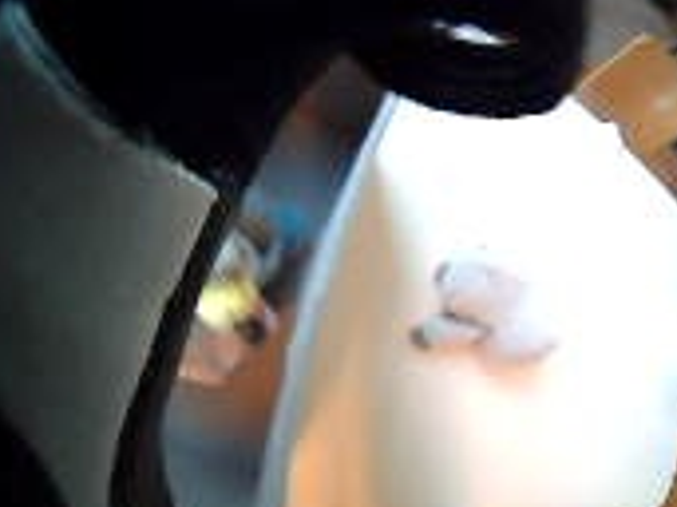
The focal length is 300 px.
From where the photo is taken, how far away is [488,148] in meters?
0.331

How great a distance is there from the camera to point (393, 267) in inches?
11.84

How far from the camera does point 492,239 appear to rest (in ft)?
1.032

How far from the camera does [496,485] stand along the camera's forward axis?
268mm

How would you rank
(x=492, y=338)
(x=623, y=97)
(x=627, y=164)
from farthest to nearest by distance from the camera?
(x=623, y=97) → (x=627, y=164) → (x=492, y=338)

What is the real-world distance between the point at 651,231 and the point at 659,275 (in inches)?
3.56

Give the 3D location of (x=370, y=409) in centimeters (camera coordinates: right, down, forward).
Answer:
(2.2, 15.4, 27.9)

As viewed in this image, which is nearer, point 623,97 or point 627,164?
point 627,164

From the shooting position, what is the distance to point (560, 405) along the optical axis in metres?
0.288

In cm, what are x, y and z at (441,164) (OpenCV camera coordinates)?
(11.1, -10.4, 32.1)

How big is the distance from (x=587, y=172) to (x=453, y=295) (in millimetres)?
336

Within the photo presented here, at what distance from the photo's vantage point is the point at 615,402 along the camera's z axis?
11.47 inches

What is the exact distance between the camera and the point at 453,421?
0.280 metres

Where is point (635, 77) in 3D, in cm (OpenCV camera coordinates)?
(70.6, -49.8, 43.6)

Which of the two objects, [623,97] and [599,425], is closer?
[599,425]

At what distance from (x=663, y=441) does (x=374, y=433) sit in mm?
609

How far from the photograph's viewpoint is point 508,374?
0.292 meters

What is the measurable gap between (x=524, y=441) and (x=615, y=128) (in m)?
0.920

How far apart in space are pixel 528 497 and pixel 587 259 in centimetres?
35.7

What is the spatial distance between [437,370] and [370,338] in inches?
3.16

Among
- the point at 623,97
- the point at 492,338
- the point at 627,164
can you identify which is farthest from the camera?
the point at 623,97

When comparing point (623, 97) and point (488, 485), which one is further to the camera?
point (623, 97)

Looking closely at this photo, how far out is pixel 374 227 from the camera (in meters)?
0.305
